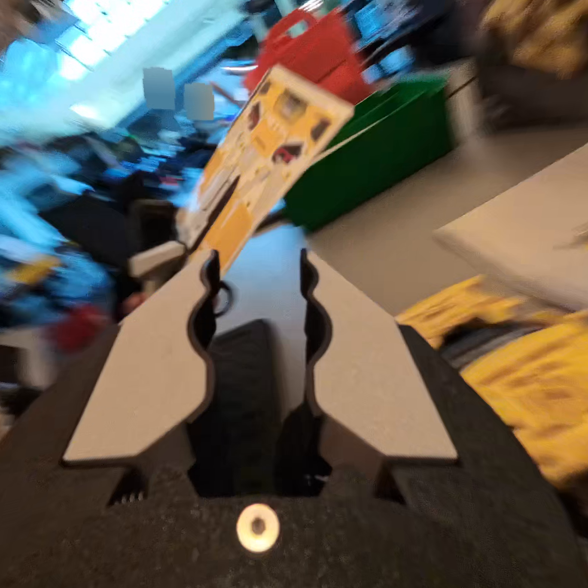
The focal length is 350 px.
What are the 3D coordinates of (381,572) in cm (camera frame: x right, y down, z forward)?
(1.1, 3.6, 4.7)

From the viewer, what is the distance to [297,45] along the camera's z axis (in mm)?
919

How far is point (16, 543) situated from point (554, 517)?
0.269 ft

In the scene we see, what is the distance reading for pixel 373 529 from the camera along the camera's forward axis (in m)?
0.051

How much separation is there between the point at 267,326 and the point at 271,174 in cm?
25.8

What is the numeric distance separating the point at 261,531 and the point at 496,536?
0.116 ft

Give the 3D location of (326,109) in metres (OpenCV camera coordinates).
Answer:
(0.014, -0.088, 0.165)

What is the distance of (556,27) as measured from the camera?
385 mm

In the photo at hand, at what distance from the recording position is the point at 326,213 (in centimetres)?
57.7

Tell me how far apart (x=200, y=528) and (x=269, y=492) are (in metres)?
0.223

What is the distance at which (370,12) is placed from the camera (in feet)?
12.462

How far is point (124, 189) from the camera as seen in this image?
11.077 ft

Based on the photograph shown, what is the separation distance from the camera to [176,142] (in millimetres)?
4209

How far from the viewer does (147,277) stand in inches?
9.08

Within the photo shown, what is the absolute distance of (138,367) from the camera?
7.8 centimetres

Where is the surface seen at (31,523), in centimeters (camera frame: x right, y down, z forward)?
(-4.1, 3.5, 5.1)
